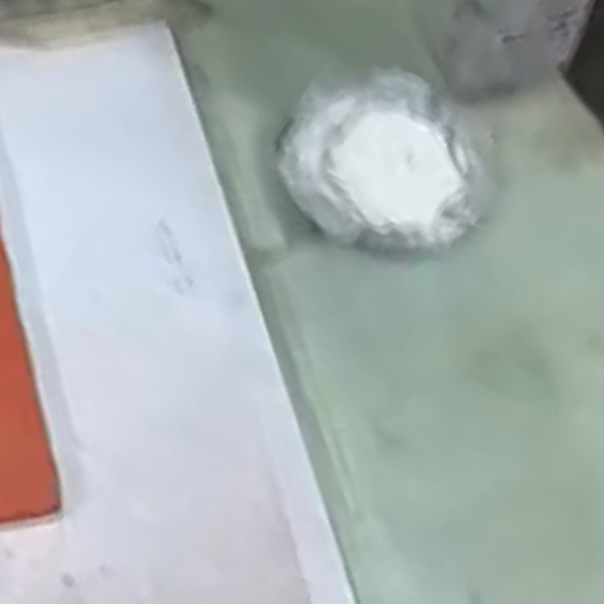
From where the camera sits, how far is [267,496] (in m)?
0.40

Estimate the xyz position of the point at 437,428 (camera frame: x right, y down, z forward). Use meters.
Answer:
(0.047, 0.043, 0.417)

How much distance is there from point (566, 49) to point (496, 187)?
2.55 inches

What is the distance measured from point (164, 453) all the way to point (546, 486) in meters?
0.13

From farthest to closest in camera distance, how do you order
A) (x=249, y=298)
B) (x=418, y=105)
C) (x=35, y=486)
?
1. (x=418, y=105)
2. (x=249, y=298)
3. (x=35, y=486)

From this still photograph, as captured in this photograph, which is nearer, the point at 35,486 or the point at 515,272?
the point at 35,486

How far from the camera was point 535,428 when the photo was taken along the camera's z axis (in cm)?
42.2

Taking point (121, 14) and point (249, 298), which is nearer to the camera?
point (249, 298)

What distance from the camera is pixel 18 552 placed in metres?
0.38

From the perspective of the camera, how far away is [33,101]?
1.516 feet

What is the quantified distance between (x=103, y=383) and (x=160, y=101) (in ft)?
0.41

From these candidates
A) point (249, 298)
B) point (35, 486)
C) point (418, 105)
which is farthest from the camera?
point (418, 105)

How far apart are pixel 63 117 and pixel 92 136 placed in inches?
0.61

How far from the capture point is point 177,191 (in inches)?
17.67

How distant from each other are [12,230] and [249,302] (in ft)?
0.30

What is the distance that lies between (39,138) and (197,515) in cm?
16.4

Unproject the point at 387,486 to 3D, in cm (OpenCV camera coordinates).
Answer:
(2.8, 6.2, 40.4)

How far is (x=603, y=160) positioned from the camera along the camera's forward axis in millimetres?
484

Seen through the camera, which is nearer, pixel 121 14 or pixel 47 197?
pixel 47 197

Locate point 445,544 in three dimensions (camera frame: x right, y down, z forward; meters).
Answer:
(0.047, 0.079, 0.398)

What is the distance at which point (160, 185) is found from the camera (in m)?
0.45

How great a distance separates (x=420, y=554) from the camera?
15.55 inches

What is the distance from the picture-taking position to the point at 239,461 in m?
0.40
